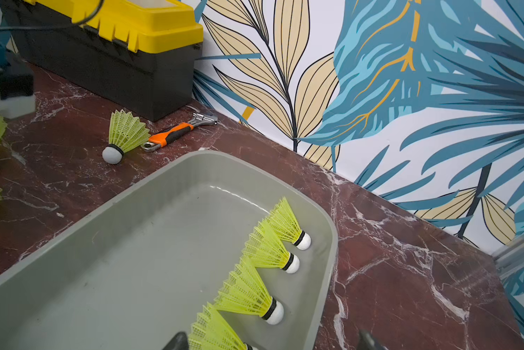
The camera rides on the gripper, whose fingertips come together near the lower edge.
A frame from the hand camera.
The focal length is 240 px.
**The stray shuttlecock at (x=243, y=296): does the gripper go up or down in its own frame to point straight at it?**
down

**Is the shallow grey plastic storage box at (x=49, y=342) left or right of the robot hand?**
left

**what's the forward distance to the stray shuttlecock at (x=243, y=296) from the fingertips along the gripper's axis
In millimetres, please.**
130

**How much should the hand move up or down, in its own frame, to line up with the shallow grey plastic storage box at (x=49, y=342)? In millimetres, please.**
117 down

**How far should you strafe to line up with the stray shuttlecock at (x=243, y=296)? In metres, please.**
0.03 to the left

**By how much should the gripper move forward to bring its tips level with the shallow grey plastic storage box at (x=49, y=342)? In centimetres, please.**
8

